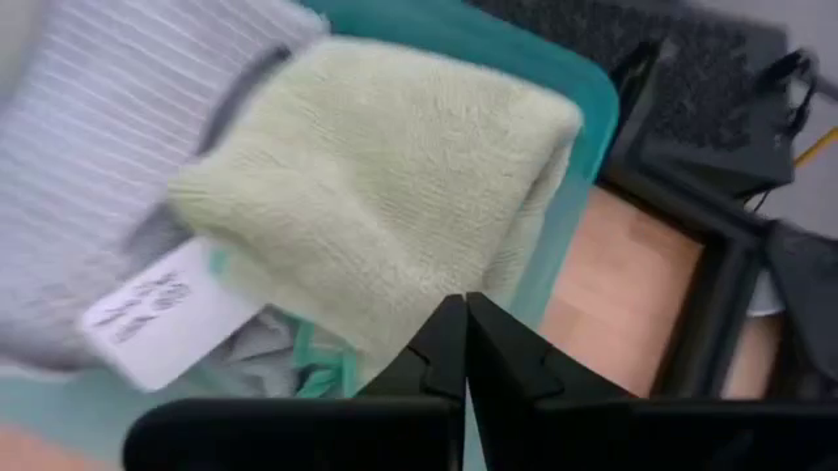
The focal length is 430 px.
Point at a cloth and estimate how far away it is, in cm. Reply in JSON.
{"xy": [371, 190], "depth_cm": 13.3}
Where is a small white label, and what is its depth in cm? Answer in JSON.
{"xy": [166, 318], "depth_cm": 14.5}
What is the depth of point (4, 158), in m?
0.163
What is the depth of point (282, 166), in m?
0.135
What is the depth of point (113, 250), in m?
0.156
